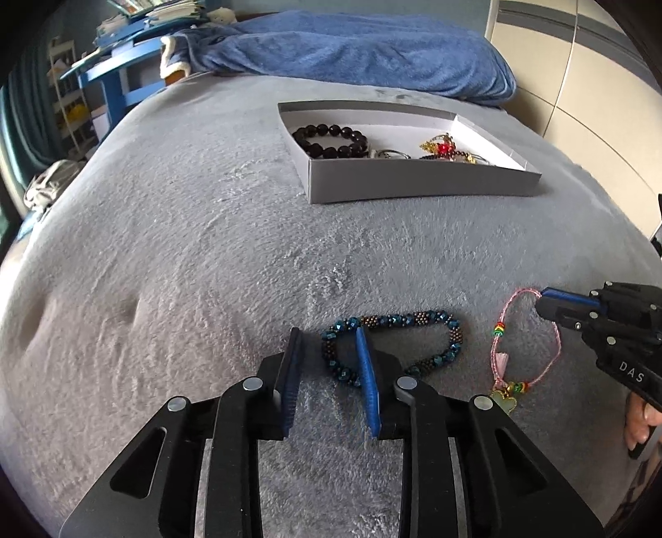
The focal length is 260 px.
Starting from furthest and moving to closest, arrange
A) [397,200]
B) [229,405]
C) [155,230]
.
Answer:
[397,200]
[155,230]
[229,405]

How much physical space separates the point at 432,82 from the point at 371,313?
97.1 cm

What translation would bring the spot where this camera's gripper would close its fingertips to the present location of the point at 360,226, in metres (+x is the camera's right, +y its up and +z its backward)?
(0.021, 0.067, -0.042)

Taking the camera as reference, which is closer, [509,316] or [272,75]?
[509,316]

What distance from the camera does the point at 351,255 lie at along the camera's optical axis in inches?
6.08

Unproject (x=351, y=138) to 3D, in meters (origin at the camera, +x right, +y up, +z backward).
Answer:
(0.023, 0.154, -0.263)

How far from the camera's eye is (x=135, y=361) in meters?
0.10

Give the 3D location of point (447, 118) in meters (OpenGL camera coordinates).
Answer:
(0.190, 0.254, -0.332)

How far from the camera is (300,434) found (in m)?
0.09

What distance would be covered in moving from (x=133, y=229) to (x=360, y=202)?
18.2 centimetres

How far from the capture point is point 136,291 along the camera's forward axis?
0.12m

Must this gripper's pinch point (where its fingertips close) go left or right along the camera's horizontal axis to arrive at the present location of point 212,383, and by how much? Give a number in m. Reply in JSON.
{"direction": "left", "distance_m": 0.054}

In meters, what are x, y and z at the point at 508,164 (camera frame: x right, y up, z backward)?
(0.247, 0.152, -0.269)

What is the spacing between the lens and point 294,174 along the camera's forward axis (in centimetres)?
21.1

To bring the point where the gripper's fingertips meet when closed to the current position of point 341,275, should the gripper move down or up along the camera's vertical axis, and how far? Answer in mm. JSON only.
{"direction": "up", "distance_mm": 34}

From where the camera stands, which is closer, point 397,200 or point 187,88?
point 397,200

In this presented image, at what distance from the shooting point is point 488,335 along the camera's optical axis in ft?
0.41

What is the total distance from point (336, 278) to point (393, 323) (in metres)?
0.04

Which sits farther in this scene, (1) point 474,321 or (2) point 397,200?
(2) point 397,200

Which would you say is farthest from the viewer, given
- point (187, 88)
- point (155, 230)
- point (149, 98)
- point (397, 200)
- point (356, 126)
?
point (187, 88)

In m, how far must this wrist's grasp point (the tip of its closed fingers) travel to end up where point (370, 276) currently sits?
0.04

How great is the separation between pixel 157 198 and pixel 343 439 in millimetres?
225

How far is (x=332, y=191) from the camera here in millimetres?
175

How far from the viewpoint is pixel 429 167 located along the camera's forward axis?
17.6cm

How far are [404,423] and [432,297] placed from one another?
0.09 meters

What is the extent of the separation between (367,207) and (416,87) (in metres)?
0.85

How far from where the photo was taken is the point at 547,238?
194mm
